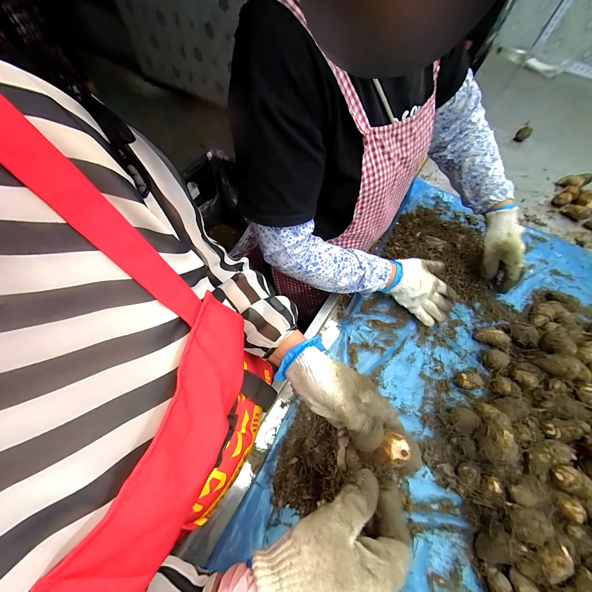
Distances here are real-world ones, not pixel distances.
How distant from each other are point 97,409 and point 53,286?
0.075 metres

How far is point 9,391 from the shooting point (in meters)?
0.122

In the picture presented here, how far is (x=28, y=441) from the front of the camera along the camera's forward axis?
0.126 m

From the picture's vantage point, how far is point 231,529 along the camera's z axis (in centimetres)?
35.2

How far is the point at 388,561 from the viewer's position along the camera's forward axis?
0.667ft

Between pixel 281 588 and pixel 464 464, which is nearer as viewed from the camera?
pixel 281 588

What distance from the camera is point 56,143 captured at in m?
0.144

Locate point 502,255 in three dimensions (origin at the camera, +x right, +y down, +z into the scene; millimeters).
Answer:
(424, -83, 523)

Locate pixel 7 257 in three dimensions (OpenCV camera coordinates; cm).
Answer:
(-14.1, -1.9, 12.4)

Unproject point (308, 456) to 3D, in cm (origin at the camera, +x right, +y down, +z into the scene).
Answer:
(1.9, 25.3, 40.0)

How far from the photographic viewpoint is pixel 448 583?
0.355m

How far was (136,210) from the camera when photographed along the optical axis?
173 mm

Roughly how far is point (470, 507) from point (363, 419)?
304 millimetres

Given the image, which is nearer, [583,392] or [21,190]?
[21,190]

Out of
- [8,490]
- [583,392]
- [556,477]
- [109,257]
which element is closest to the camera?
[8,490]

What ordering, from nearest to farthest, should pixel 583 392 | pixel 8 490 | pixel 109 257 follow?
pixel 8 490 → pixel 109 257 → pixel 583 392

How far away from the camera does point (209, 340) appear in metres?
0.219

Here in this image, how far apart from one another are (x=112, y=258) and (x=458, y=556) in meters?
0.578

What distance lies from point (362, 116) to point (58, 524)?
0.460 metres

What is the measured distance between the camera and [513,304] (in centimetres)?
58.2

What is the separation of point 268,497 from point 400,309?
424 millimetres

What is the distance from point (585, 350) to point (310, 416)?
1.828ft

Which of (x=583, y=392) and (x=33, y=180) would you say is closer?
(x=33, y=180)
